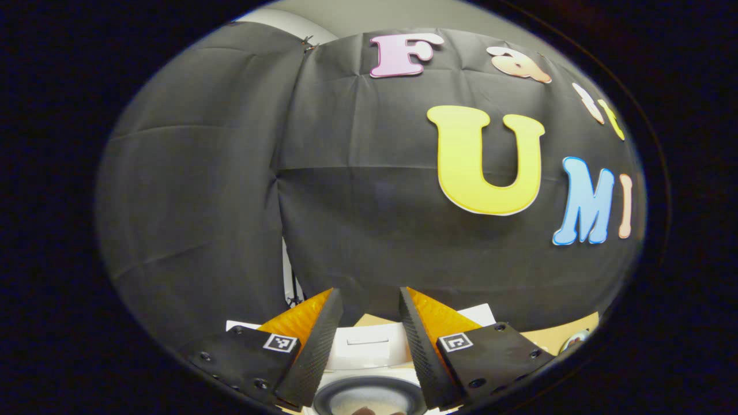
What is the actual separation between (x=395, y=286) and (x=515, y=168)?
0.540 metres

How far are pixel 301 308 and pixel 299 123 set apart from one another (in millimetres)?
689

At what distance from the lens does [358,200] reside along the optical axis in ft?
1.764

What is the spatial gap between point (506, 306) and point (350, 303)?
1.898ft

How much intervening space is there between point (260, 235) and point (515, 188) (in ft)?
2.605

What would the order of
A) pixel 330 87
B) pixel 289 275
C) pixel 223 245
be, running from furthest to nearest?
pixel 289 275, pixel 330 87, pixel 223 245

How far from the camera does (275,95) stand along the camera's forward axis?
514 mm

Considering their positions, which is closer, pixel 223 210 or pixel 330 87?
pixel 223 210

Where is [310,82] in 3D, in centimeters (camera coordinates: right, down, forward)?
(-24.5, -61.1, 55.3)

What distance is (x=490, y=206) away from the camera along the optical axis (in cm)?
40.7

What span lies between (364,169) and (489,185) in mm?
354

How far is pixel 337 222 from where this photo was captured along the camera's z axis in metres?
0.572

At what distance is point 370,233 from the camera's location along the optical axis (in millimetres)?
539

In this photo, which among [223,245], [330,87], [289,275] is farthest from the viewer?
[289,275]

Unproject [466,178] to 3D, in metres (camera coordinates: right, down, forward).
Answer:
(0.252, -0.096, 0.422)

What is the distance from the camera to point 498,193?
0.393m

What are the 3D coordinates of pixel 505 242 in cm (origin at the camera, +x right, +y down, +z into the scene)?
(37.9, 9.7, 40.1)

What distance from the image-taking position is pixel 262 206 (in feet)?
1.811

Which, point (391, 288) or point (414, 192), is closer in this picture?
point (414, 192)

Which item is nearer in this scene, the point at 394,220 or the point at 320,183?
the point at 394,220

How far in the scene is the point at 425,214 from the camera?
47.7cm

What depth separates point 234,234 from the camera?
1.515 ft

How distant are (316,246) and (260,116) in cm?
57.7
